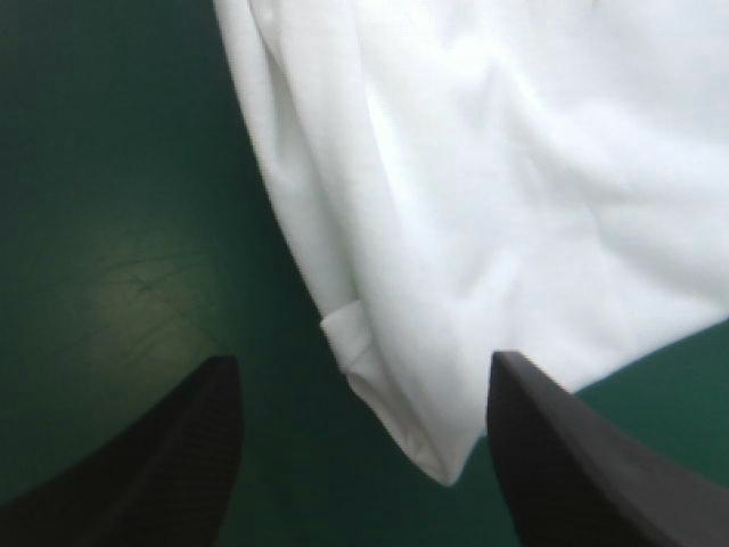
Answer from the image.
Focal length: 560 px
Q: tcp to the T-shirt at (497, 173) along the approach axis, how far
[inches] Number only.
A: 2.2
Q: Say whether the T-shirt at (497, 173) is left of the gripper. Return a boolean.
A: false
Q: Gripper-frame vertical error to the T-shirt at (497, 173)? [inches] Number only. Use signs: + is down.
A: -1.3
